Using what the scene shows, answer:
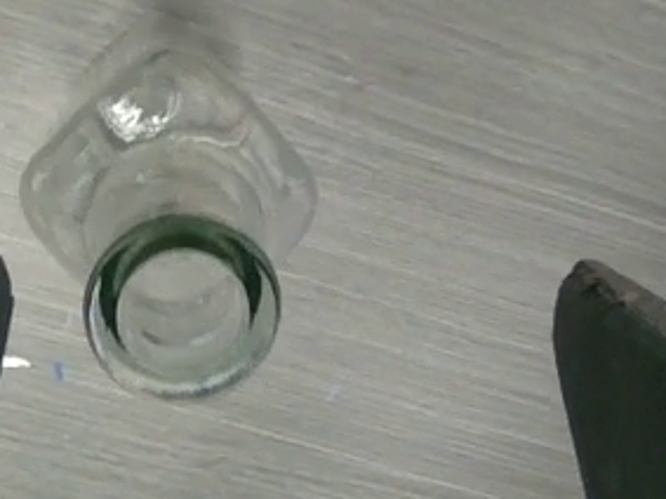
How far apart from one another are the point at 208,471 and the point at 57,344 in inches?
3.36

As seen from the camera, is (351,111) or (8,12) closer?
(8,12)

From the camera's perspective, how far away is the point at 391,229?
1.408 ft

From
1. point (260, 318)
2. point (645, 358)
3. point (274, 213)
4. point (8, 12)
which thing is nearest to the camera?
point (645, 358)

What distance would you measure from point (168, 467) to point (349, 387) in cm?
8.4

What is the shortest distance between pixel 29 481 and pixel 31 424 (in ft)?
0.083

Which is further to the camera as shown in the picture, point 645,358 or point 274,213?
point 274,213

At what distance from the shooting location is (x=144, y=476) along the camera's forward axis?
0.439 m

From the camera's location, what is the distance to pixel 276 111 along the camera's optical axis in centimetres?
40.7

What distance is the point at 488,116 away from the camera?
0.423 metres

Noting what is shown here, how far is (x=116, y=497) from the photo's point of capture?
0.439 m

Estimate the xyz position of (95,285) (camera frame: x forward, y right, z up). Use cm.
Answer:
(15.1, -3.5, -0.5)

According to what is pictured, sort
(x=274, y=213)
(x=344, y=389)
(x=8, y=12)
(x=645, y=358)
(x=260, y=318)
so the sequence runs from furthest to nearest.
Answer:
(x=344, y=389)
(x=274, y=213)
(x=8, y=12)
(x=260, y=318)
(x=645, y=358)

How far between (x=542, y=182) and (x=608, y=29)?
0.228 ft

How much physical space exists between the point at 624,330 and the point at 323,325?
32.2cm

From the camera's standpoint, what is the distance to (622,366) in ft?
0.386

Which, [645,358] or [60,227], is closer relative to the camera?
[645,358]

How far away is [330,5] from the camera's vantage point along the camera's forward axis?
39.9cm

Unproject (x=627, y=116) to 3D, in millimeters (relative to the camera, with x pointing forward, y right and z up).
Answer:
(435, 125, 57)

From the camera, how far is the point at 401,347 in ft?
1.458

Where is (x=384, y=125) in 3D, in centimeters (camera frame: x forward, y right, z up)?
(41.7, 2.1, 5.1)

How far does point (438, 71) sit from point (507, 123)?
3.7 cm

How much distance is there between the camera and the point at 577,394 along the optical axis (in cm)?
13.6
